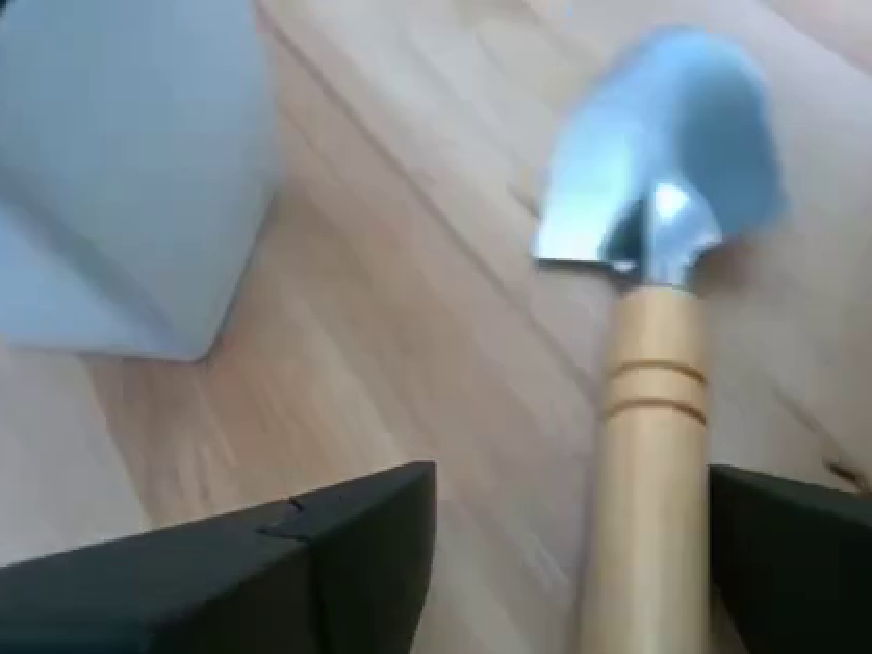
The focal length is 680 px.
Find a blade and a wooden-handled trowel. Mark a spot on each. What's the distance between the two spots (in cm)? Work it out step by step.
Blade: at (669, 123), depth ≈ 12.3 cm
Wooden-handled trowel: at (664, 186), depth ≈ 12.0 cm
Gap across the image ≈ 1.2 cm
Depth gap = 12.3 - 12.0 = 0.3 cm
Straight-line distance = √(gap across the image² + depth gap²) = √(1.2² + 0.3²) = 1.2 cm
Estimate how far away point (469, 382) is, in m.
0.115
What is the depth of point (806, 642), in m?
0.080
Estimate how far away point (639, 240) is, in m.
0.120
